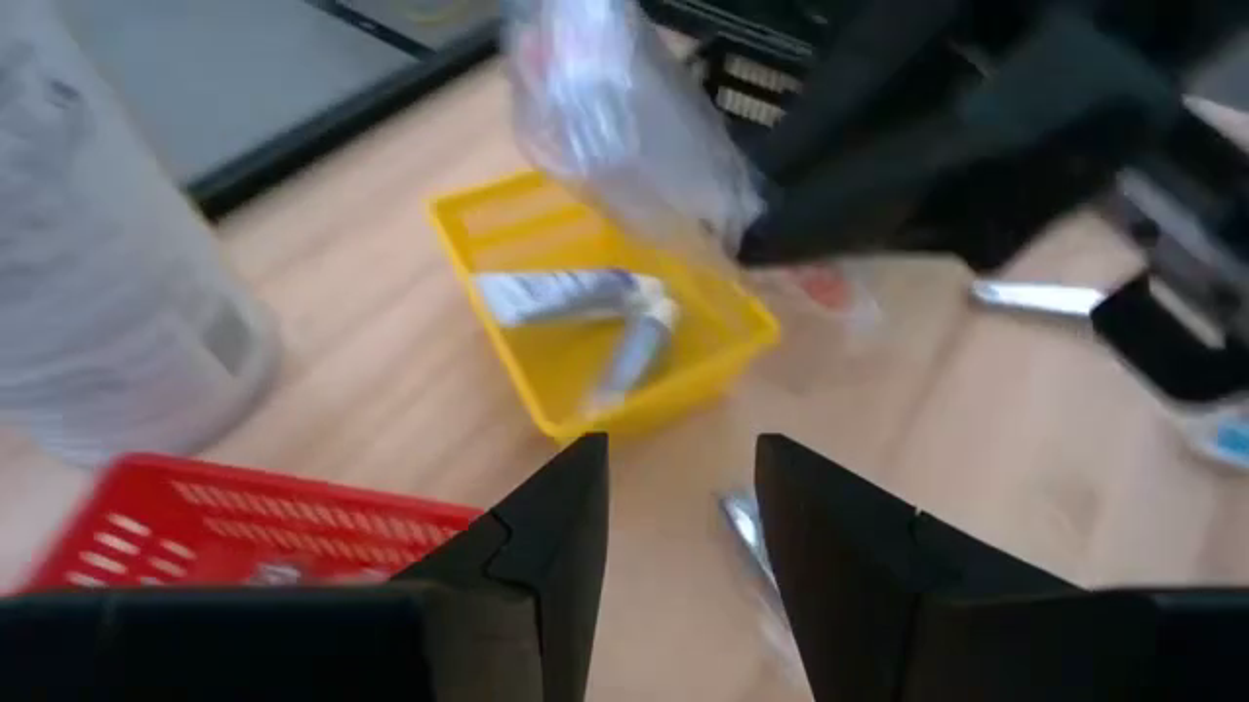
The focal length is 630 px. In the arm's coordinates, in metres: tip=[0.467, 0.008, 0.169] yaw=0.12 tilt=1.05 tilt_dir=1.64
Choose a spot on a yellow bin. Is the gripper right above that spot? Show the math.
Yellow bin: pixel (514, 225)
Spot straight below the gripper: (620, 691)
Gap right in the image ~ -0.061 m
Gap up in the image ~ 0.217 m
Image right, in the arm's axes = (cos(yaw), sin(yaw)) = (cos(0.12), sin(0.12)) = (0.993, 0.120)
Image up, in the arm's axes = (-sin(yaw), cos(yaw)) = (-0.120, 0.993)
Move = gap right * image right + gap up * image up = -0.061 * (0.993, 0.120) + 0.217 * (-0.120, 0.993) = (-0.087, 0.208) m
Target = tip + move = (0.467, 0.008) + (-0.087, 0.208) = (0.380, 0.216) m
Length of the move = sqrt((-0.087)**2 + 0.208**2) = 0.225 m
Lined up (within 0.02 m)? 0.225 >= 0.02, so no
